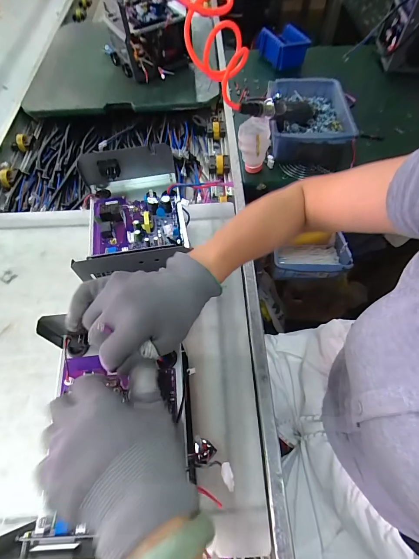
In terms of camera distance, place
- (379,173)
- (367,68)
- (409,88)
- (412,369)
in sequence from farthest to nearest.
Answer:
(367,68) > (409,88) > (379,173) > (412,369)

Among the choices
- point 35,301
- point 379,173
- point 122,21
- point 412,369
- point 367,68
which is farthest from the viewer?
point 367,68

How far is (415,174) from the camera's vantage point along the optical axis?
265mm

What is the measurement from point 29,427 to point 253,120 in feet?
2.289

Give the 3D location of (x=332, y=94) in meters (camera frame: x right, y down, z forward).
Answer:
(0.319, -0.480, 0.761)

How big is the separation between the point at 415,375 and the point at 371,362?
0.038m

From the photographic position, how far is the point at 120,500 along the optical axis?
0.181m

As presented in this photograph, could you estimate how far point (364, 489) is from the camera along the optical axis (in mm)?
399

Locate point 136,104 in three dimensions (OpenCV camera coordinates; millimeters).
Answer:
(-211, -505, 850)

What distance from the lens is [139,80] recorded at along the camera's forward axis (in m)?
0.886

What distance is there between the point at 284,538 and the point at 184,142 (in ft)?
2.895

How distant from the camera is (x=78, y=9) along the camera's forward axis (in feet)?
4.302

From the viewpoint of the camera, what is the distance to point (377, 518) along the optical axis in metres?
0.405

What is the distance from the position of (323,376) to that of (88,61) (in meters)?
1.268

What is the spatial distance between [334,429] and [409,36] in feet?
3.274

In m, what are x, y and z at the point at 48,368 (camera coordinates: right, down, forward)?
(-0.266, 0.148, 0.486)

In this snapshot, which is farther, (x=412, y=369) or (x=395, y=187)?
(x=395, y=187)

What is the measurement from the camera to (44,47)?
1.006 m

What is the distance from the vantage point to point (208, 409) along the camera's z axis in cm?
45.4

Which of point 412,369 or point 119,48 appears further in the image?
point 119,48

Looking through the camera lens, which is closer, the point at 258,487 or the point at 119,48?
the point at 258,487

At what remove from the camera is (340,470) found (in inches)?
16.67

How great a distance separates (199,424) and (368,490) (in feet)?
0.791
